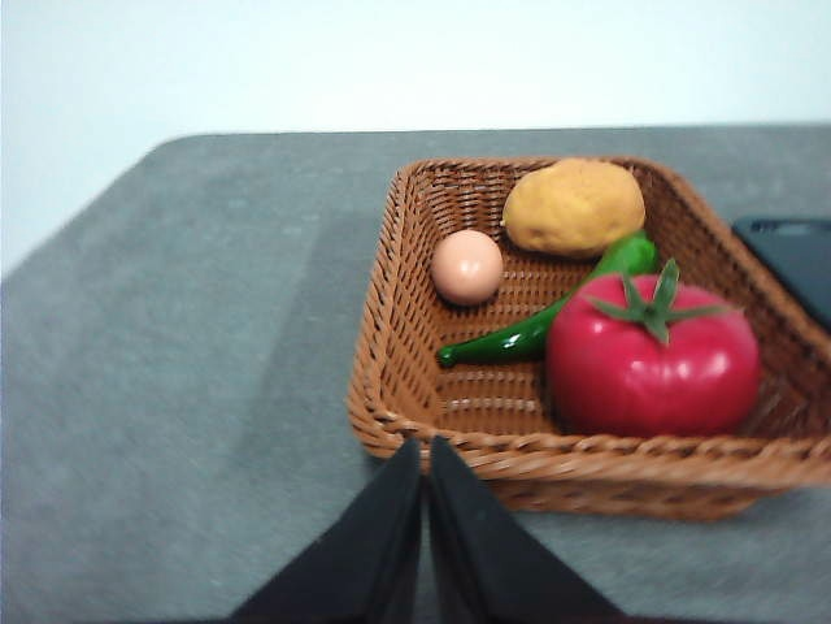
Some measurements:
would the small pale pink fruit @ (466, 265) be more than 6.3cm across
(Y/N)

N

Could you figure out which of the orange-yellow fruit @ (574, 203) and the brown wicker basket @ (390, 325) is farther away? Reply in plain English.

Farther: the orange-yellow fruit

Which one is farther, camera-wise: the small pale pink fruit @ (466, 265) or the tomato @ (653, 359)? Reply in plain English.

It would be the small pale pink fruit.

